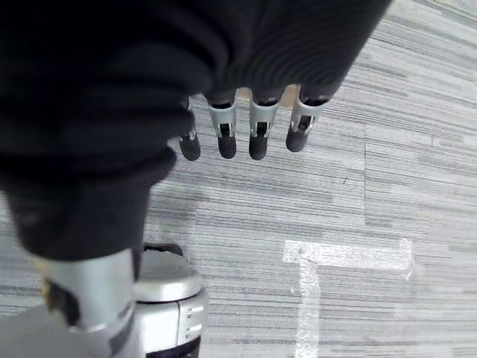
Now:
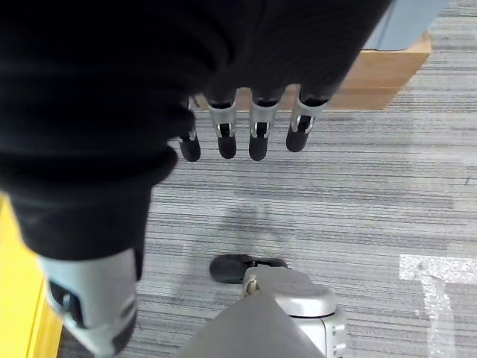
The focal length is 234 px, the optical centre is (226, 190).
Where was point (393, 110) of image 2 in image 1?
hidden
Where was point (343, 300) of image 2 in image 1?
[232, 282]
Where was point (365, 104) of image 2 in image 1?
hidden
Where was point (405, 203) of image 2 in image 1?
[295, 196]
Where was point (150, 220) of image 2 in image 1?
hidden
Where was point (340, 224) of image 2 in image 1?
[239, 210]
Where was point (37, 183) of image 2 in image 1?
on the gripper
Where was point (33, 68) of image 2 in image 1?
on the gripper
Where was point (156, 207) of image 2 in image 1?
hidden
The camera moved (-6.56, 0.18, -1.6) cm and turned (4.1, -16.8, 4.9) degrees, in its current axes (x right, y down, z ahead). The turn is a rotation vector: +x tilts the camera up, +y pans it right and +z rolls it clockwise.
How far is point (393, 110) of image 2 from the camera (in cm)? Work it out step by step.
Match in image 1: hidden, so can't triangulate
Depth ≈ 61.4 cm
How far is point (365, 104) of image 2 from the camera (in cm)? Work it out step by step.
Match in image 1: hidden, so can't triangulate
Depth ≈ 60.6 cm
